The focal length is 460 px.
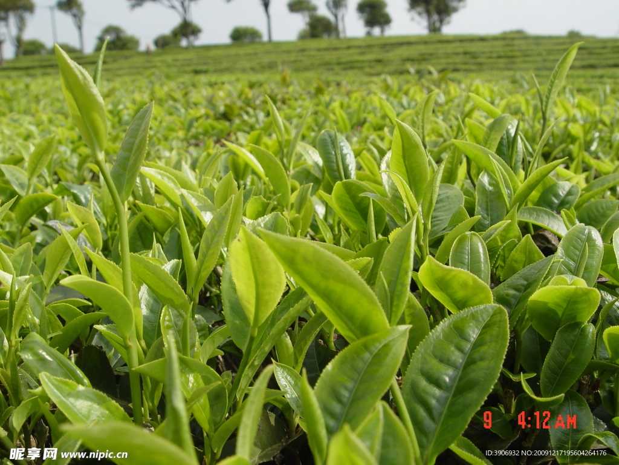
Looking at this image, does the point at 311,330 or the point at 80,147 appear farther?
the point at 80,147

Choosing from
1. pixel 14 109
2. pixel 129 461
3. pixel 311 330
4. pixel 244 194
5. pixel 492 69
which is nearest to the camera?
pixel 129 461

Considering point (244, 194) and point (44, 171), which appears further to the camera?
point (44, 171)

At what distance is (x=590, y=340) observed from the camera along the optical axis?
0.75 meters

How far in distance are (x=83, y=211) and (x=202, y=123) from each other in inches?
71.5

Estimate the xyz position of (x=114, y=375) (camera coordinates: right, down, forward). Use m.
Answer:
(-0.37, 0.27, 0.88)

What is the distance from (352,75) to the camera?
16.5 metres

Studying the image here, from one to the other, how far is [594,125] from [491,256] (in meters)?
1.76

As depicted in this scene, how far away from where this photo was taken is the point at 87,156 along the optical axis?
6.72 ft

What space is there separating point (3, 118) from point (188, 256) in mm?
3664

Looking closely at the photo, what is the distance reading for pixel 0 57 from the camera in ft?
155

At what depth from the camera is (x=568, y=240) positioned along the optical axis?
0.86 m

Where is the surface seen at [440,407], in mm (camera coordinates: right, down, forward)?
(176, 234, 614)

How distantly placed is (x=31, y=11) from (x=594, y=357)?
259 ft

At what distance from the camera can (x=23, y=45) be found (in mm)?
72625

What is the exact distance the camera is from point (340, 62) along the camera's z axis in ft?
79.3

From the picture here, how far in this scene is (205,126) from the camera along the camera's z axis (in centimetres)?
280

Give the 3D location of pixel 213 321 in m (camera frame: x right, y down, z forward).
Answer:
(-0.22, 0.20, 1.04)

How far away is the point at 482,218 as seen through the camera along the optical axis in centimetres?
112

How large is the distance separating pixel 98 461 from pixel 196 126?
259 cm

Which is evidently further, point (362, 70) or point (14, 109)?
point (362, 70)

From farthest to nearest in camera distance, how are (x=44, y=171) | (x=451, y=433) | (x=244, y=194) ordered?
(x=44, y=171) > (x=244, y=194) > (x=451, y=433)

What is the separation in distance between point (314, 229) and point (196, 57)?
35481 mm
